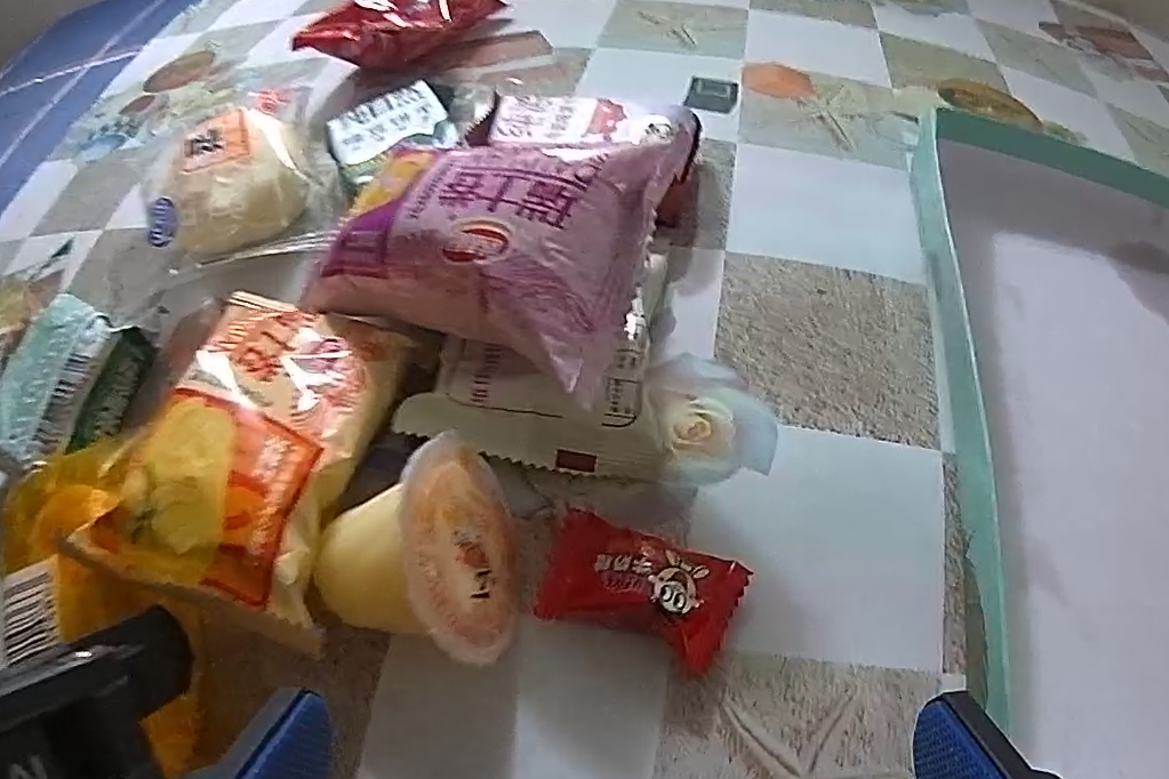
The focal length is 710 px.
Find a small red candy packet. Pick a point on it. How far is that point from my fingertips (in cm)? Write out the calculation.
Where the fingertips would meet: pixel (622, 680), depth ≈ 12.9 cm
Small red candy packet: pixel (614, 576), depth ≈ 15.2 cm
Forward = object depth − fingertip depth = 15.2 − 12.9 = 2.3 cm
Right of the fingertips ≈ -0.2 cm
Down from the fingertips ≈ -1.7 cm
Straight-line distance = √(forward² + right² + down²) = √(2.3² + (-0.2)² + (-1.7)²) = 2.9 cm
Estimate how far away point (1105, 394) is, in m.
0.18
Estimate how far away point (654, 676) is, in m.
0.15
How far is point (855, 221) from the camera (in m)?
0.22
